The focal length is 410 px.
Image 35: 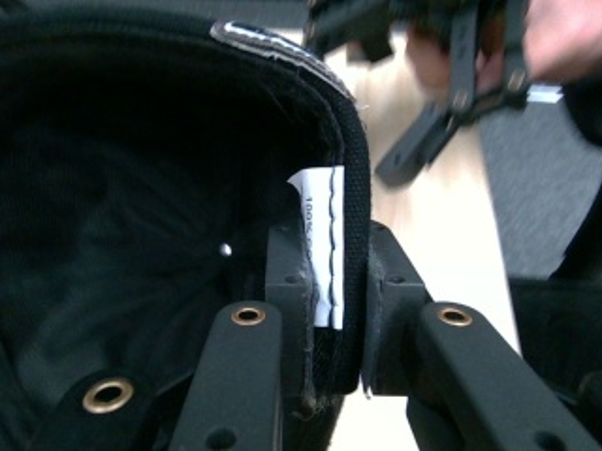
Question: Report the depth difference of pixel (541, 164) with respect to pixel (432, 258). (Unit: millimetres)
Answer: 981 mm

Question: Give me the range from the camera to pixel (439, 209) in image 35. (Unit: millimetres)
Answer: 277 mm

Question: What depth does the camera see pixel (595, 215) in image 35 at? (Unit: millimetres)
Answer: 401 mm

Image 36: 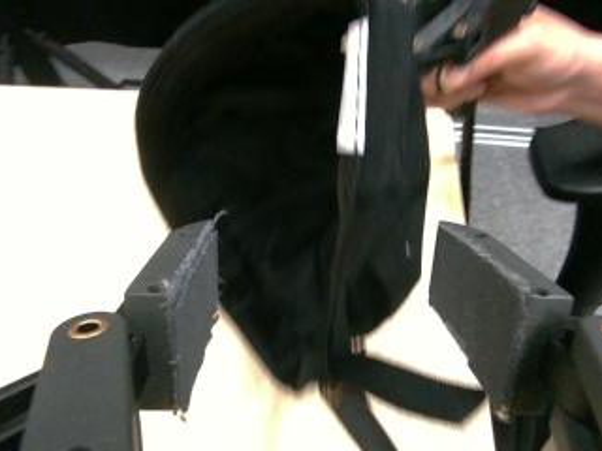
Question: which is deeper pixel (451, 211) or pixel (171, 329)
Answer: pixel (451, 211)

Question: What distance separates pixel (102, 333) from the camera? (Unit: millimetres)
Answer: 67 mm

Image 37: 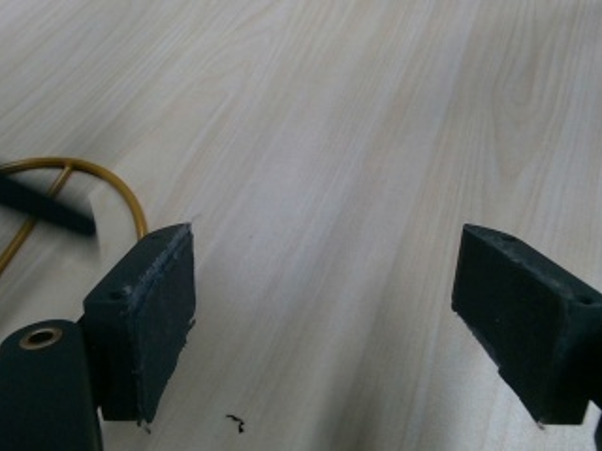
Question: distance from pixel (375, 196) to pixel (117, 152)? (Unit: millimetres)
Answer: 147 mm

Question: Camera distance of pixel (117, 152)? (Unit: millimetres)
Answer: 230 mm

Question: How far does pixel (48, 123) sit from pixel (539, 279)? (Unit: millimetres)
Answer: 279 mm

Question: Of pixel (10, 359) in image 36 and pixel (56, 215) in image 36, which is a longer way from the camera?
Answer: pixel (56, 215) in image 36

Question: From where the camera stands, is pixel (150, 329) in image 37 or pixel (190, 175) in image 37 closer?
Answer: pixel (150, 329) in image 37

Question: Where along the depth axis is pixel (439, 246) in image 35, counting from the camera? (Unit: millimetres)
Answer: 262 mm

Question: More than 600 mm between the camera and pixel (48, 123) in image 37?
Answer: no

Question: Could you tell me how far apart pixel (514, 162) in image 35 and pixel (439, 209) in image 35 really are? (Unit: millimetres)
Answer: 1123 mm

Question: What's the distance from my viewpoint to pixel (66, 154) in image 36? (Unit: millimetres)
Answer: 414 mm

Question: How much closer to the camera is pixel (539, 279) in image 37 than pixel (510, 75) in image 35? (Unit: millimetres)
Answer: 101 mm

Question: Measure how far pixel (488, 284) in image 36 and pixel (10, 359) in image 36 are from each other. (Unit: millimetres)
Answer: 330 mm

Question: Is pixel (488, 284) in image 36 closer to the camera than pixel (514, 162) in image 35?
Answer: yes

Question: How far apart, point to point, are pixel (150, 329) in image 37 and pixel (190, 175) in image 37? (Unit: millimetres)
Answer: 151 mm

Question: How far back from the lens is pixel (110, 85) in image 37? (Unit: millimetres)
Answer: 265 mm

